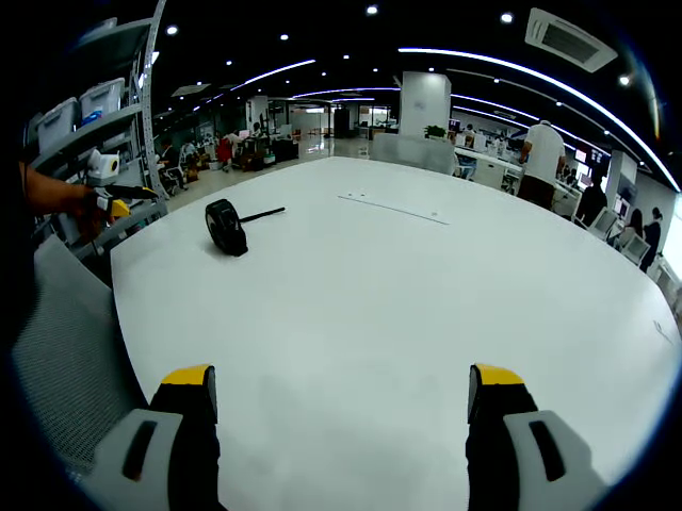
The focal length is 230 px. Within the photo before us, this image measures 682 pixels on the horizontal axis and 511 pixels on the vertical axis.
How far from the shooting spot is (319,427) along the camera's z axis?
0.495 ft

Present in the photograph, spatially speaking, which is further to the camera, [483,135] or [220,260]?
[483,135]

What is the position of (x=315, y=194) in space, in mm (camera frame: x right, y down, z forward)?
(-77, -194, 613)

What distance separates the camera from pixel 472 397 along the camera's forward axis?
0.081 meters

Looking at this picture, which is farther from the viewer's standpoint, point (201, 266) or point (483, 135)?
point (483, 135)

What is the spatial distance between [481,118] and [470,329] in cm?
715.6

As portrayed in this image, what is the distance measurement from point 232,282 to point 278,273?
71mm

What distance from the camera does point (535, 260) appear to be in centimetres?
35.5

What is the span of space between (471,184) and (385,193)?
19.72 inches

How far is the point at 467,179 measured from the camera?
2.553 metres

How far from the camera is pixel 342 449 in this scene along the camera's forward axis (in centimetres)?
13.4

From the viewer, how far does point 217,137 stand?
15.389ft

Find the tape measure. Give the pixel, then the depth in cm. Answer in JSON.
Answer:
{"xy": [226, 228], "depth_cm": 34.0}

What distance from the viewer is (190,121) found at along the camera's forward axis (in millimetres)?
4233

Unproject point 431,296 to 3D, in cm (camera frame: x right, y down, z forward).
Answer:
(11.7, 4.5, 28.2)

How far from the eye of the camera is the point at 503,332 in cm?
22.2

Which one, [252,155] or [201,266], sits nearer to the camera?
[201,266]

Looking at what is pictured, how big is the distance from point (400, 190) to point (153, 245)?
706 mm
